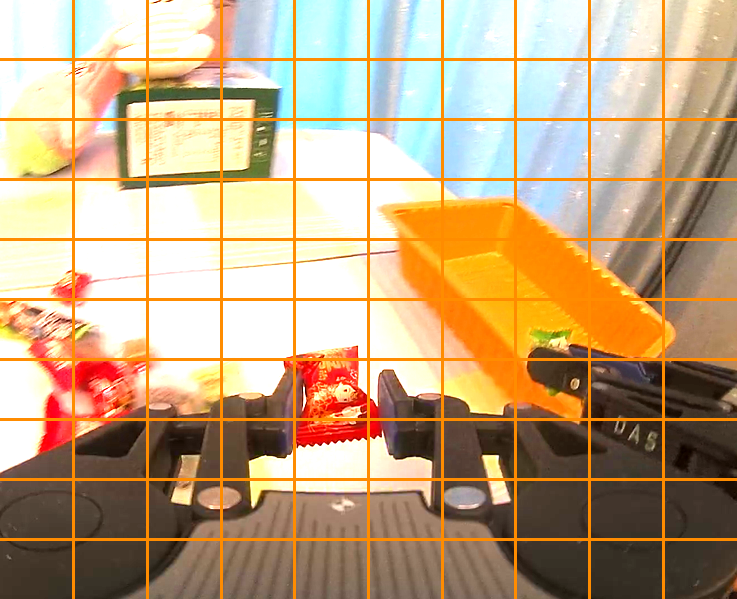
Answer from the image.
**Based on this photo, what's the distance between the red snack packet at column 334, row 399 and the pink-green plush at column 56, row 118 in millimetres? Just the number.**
515

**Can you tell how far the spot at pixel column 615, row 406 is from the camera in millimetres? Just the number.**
136

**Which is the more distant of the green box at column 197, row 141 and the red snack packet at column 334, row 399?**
green box

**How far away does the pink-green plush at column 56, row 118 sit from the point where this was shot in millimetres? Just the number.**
382

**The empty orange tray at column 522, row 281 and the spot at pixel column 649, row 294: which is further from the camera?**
spot at pixel column 649, row 294

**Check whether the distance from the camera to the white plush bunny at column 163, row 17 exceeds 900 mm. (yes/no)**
no

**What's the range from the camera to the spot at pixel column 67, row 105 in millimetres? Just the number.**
389

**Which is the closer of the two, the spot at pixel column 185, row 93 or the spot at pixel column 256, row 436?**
spot at pixel column 256, row 436

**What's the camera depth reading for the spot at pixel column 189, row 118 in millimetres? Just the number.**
431

